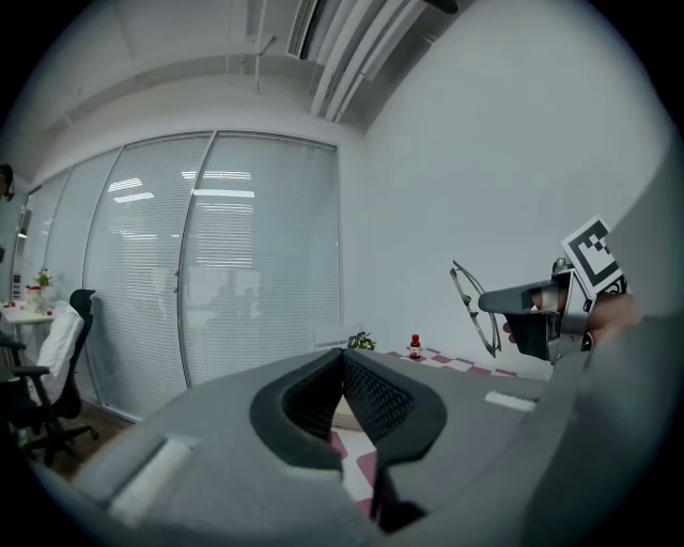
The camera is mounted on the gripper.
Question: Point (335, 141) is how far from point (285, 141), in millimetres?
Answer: Point (285, 141) and point (335, 141) sit about 450 millimetres from each other.

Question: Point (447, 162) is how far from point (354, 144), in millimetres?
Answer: Point (354, 144) and point (447, 162) sit about 1071 millimetres from each other.

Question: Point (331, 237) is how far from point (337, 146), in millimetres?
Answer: Point (337, 146) and point (331, 237) sit about 906 millimetres from each other.

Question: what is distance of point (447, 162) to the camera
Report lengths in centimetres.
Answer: The distance between the lens and point (447, 162) is 63.3 centimetres.

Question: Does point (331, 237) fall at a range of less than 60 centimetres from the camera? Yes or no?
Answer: no

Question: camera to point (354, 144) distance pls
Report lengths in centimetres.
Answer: The camera sees point (354, 144) at a depth of 133.4 centimetres.

